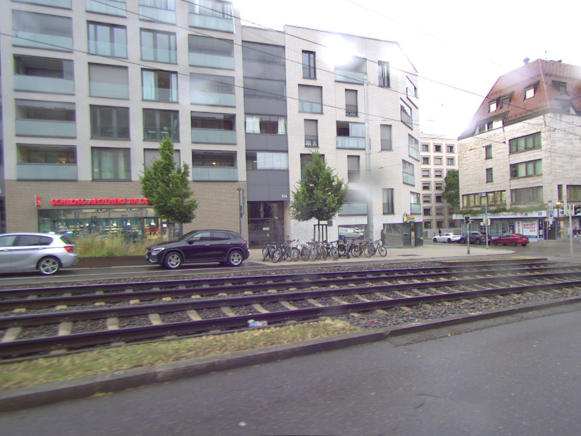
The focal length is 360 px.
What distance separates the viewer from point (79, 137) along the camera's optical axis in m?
25.4

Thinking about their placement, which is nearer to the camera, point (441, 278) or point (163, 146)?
point (441, 278)

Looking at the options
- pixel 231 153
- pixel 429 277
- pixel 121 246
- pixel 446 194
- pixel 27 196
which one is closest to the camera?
pixel 429 277

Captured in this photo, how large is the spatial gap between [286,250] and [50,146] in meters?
19.8

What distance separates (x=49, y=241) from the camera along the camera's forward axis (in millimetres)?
12821

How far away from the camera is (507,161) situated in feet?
152

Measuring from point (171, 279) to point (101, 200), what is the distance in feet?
62.7

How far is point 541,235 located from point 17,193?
5265 centimetres

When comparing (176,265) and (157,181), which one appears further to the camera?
(157,181)

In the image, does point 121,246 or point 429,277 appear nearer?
point 429,277

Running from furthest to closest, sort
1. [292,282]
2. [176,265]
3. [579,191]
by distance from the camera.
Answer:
[579,191]
[176,265]
[292,282]

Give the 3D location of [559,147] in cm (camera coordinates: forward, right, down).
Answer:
(4169, 3198, -809)

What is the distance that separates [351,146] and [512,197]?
27.9 meters

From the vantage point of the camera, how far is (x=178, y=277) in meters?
9.82

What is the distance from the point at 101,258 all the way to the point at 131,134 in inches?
529

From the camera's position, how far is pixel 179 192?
2016 centimetres

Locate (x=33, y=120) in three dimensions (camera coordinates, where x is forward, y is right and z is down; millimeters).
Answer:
(24553, -17213, -6315)

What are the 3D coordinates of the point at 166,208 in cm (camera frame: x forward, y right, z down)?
(2058, -705, -52)

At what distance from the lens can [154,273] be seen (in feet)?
41.0

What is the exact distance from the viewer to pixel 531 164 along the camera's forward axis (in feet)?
142

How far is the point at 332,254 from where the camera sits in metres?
21.2

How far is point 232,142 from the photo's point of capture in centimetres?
2872

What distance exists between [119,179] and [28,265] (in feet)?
48.2
